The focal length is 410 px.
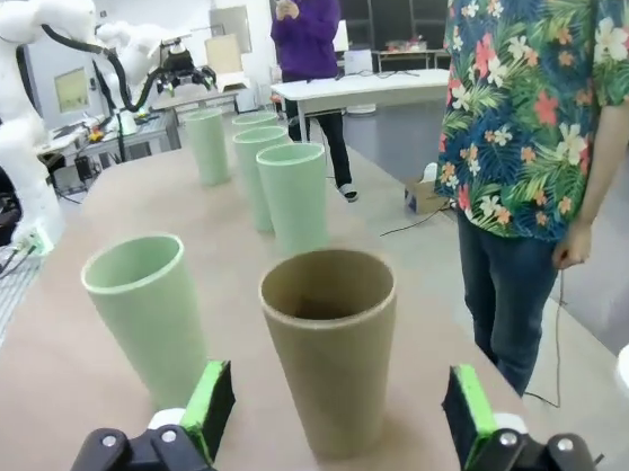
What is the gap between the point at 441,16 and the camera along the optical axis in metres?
5.987

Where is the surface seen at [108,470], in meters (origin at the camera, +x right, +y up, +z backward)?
(-0.052, -0.059, -0.081)

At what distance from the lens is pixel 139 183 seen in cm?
100.4

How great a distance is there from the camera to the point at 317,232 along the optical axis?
0.540m

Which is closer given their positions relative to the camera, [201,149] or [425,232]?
[201,149]

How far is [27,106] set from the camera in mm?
885

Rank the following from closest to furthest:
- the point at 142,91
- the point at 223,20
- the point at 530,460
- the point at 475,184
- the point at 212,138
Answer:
the point at 530,460 → the point at 475,184 → the point at 212,138 → the point at 142,91 → the point at 223,20

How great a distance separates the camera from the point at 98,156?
2404 millimetres

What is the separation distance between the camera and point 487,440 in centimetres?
8.5

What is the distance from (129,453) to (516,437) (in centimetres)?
10.2

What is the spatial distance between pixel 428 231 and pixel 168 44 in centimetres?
190.6

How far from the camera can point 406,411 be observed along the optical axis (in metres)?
0.334

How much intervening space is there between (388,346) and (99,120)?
3.506 m

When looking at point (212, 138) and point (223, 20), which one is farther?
point (223, 20)

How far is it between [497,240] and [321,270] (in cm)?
59.2

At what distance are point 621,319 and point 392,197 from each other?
178.3 cm

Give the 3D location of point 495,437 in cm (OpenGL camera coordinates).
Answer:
(4.5, -5.0, -8.4)

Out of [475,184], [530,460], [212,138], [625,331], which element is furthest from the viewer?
[625,331]

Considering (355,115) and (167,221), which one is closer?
(167,221)

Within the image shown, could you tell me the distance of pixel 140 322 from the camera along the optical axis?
281 millimetres

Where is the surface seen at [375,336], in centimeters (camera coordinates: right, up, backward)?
(3.6, -5.9, -22.8)

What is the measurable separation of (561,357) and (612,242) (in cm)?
119.8

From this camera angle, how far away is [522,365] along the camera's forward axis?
3.009 ft
